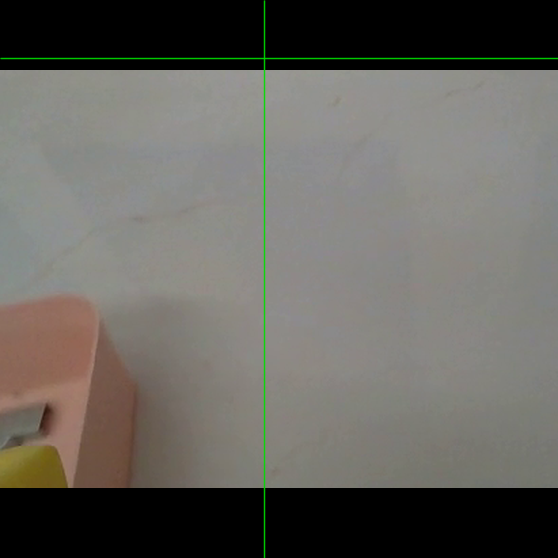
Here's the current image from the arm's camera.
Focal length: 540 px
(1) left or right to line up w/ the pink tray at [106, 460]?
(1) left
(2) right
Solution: 1
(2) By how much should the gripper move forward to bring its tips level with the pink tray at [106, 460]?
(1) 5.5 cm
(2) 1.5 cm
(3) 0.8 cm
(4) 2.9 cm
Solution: 1
